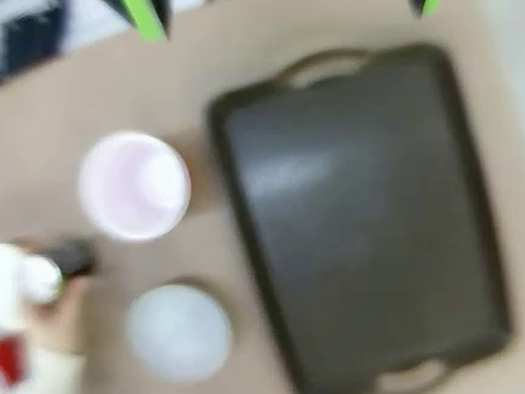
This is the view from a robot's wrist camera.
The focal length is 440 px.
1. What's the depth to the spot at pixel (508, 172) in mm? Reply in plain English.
Estimated at 471 mm.
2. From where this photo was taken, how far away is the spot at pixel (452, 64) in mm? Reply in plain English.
That's 443 mm.
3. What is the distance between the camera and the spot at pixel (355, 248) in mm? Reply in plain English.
It's 490 mm away.
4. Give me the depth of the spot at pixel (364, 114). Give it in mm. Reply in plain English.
About 480 mm from the camera.
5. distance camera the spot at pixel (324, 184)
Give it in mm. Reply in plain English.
The camera is 488 mm from the spot at pixel (324, 184).
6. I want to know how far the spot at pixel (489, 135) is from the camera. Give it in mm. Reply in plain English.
Close to 470 mm.
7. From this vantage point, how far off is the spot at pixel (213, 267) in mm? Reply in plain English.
Close to 511 mm.
